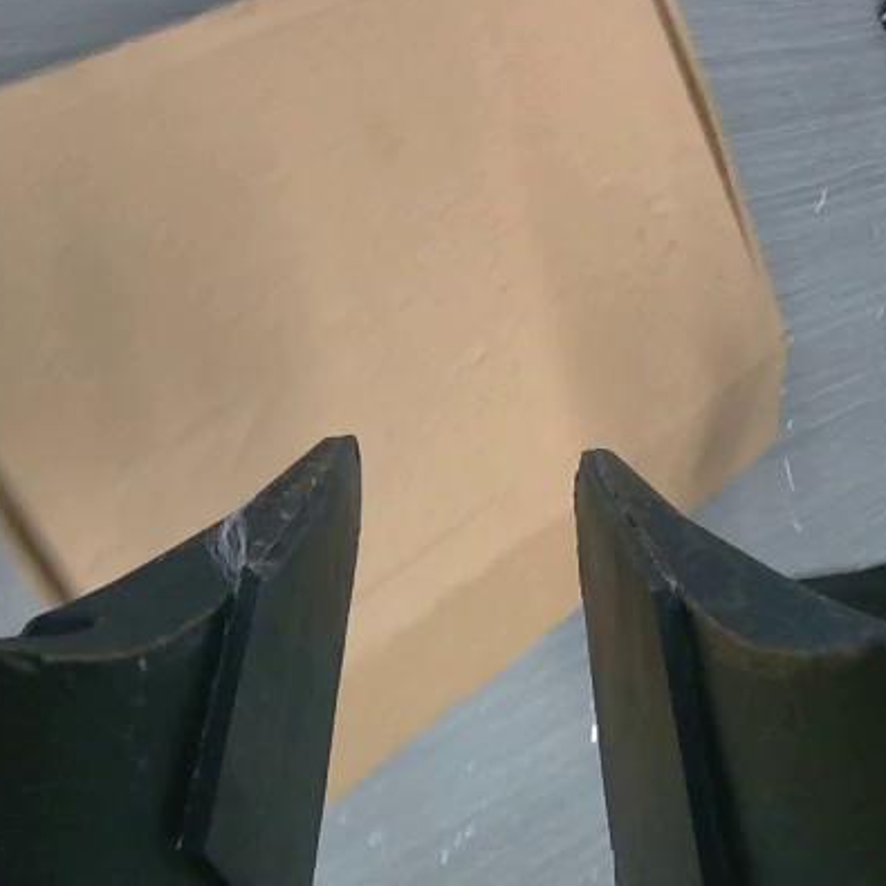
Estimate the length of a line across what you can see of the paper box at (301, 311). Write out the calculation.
Physical size ≈ 21.7 cm
Edges: (197, 18), (443, 709)
Apparent size = √((443 - 197)² + (709 - 18)²) = 733 px
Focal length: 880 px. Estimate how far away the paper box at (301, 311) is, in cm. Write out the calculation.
Distance = focal length × physical size / apparent size = 880 × 21.7 / 733 = 26.1 cm
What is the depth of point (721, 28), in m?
0.401
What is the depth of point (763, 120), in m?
0.416
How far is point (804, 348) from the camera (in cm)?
43.5
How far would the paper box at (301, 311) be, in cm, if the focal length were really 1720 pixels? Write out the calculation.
Distance = focal length × physical size / apparent size = 1720 × 21.7 / 733 = 50.9 cm
